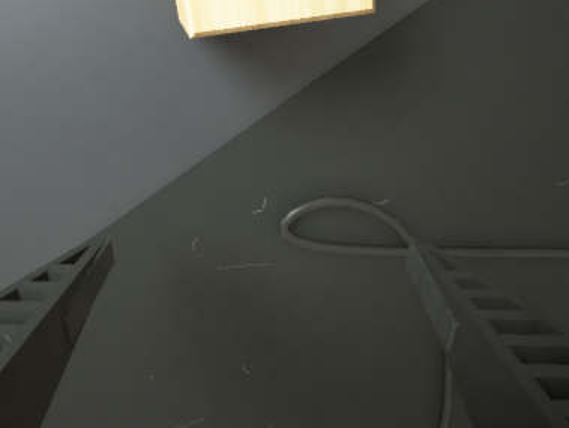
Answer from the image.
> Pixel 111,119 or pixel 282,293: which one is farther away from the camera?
Pixel 282,293.
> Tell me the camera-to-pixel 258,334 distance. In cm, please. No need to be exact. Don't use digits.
Twenty-one centimetres.
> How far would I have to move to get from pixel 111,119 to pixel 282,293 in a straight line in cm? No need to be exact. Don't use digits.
Eleven centimetres.
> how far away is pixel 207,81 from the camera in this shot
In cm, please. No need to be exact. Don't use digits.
Fifteen centimetres.
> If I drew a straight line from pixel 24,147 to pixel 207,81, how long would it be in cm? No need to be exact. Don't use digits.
Seven centimetres.
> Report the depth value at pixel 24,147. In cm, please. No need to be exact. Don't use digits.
Fourteen centimetres.
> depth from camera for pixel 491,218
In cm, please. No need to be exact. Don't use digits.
Twenty-one centimetres.
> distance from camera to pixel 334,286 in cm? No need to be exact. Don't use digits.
Twenty-one centimetres.
